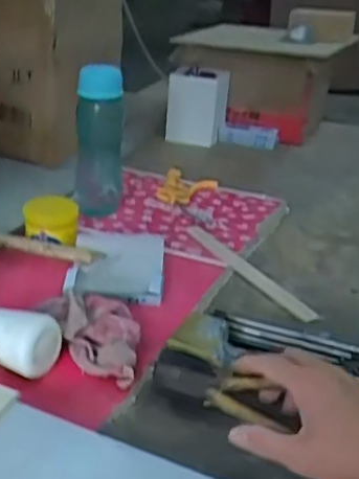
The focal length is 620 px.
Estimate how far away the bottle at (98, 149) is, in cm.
108.3
